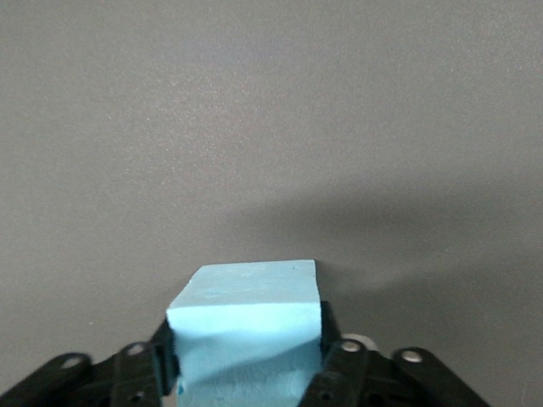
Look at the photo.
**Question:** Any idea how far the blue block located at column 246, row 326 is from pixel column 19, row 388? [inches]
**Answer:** Best guess: 2.8 inches.

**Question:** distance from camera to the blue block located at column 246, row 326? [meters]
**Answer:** Its depth is about 0.128 meters.

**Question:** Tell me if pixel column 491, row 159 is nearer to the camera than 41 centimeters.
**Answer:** Yes.

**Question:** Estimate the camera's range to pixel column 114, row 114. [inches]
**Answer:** Roughly 7.0 inches from the viewpoint.

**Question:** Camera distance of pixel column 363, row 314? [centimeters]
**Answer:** About 18.0 centimeters from the camera.

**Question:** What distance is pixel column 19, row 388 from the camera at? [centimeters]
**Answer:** 9.4 centimeters from the camera.

